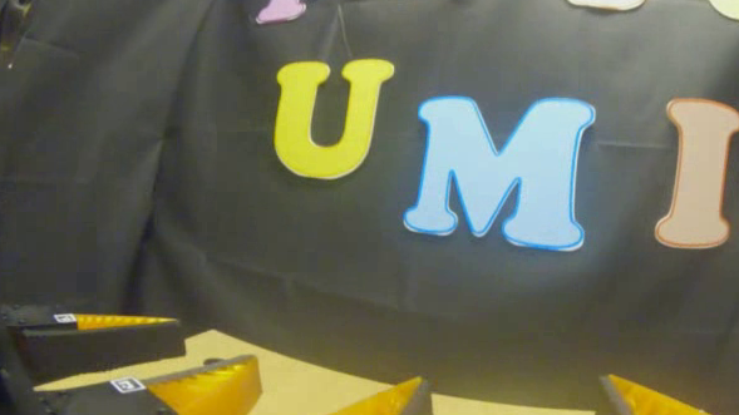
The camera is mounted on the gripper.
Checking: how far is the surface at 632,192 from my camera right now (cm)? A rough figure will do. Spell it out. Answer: Fifty-seven centimetres
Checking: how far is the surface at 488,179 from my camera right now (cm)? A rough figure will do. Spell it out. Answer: Seventy-two centimetres
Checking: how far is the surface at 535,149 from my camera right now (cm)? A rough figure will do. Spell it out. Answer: Sixty-seven centimetres
